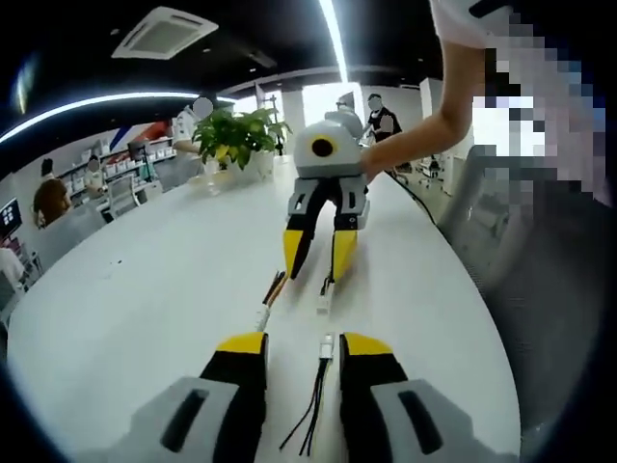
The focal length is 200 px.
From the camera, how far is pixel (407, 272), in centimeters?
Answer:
21.6 cm.
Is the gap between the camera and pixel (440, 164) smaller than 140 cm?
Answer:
No.
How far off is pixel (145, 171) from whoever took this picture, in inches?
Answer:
115.9 in.
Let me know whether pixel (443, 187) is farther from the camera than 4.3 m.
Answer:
No.
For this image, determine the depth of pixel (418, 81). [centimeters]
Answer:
342.0 cm.
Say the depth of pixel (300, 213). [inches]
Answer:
8.4 in.
